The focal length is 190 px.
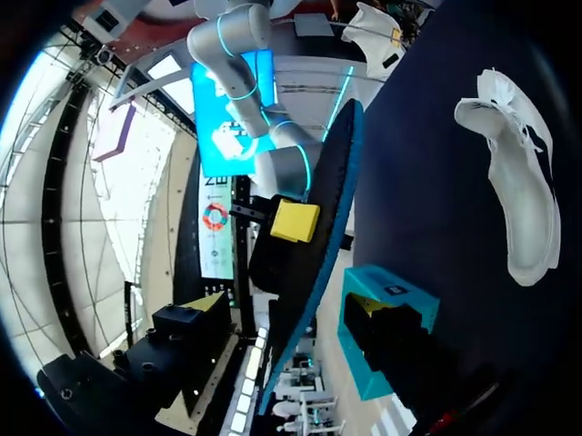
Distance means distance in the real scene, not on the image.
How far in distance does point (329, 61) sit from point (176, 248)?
5.902 meters

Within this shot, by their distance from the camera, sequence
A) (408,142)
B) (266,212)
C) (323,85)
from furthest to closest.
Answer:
(323,85)
(408,142)
(266,212)

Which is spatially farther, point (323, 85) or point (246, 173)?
point (323, 85)

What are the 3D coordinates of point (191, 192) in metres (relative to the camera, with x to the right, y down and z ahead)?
(-3.144, -0.981, 5.585)

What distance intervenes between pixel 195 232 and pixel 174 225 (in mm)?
860

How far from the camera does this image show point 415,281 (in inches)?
16.29

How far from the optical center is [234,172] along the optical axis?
1548 millimetres

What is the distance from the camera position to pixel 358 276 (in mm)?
547

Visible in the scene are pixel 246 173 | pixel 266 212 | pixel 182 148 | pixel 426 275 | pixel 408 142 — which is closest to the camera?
pixel 266 212

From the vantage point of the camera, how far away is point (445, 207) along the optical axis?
0.311 metres

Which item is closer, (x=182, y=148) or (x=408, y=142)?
(x=408, y=142)

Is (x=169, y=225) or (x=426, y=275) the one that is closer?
(x=426, y=275)

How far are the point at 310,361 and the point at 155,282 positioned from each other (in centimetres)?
572.3

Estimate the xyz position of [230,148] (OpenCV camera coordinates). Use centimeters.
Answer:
(-47.4, -60.0, 142.8)

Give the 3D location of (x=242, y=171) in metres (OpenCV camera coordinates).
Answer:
(-0.393, -0.432, 1.546)

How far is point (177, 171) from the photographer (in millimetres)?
4997

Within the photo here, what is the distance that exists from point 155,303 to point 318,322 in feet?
17.295

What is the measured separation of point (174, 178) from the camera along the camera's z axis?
4911mm

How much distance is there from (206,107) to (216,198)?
541.1 cm

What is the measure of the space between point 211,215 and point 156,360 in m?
6.805

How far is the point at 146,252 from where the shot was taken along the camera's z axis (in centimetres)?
429.2

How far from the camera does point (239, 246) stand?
6.916m

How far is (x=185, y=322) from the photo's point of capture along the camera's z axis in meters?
0.061
